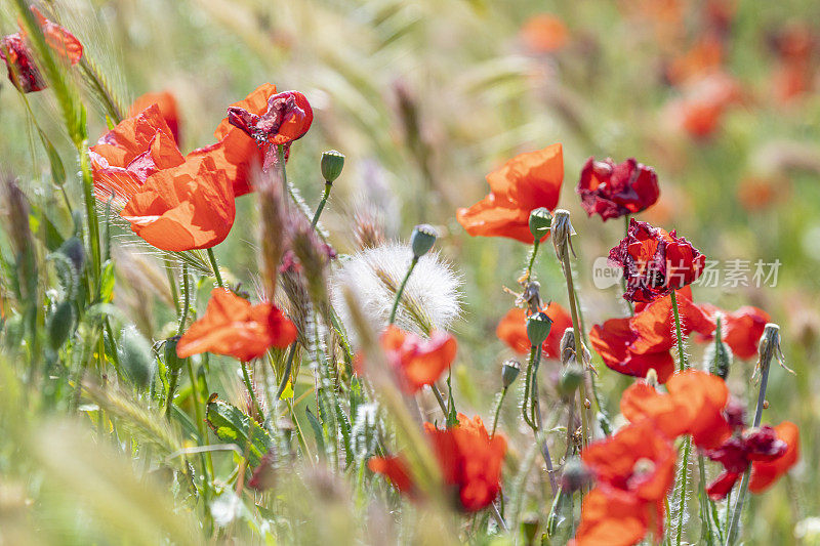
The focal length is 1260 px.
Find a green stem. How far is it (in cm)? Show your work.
Location: (679, 333)
Opposite edges: (672, 290), (683, 369)
Apparent span = sqrt((683 - 672)**2 + (369 - 290)**2) = 80 px
Physical span ~ 3.1 cm
Distance from the camera = focal length * physical span / apparent span = 1260 * 3.1 / 80 = 48.8 cm
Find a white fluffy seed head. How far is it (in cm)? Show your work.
Location: (383, 284)
Opposite edges: (332, 276), (460, 300)
Apparent span = sqrt((460 - 332)**2 + (300 - 276)**2) = 130 px
Physical span ~ 5.3 cm
Distance from the camera = focal length * physical span / apparent span = 1260 * 5.3 / 130 = 51.4 cm
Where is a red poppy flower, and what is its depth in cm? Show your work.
Location: (162, 185)
Opposite edges: (105, 134), (223, 239)
Apparent span = sqrt((223 - 105)**2 + (239 - 134)**2) = 158 px
Physical span ~ 6.1 cm
Distance from the camera = focal length * physical span / apparent span = 1260 * 6.1 / 158 = 48.6 cm
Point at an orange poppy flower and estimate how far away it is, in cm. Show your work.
Location: (456, 462)
Opposite edges: (367, 465), (503, 460)
Apparent span = sqrt((503 - 367)**2 + (465 - 460)**2) = 136 px
Physical span ~ 4.8 cm
Distance from the camera = focal length * physical span / apparent span = 1260 * 4.8 / 136 = 44.5 cm
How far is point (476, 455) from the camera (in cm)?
44.0
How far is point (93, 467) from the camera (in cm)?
37.6
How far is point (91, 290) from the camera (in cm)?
51.9
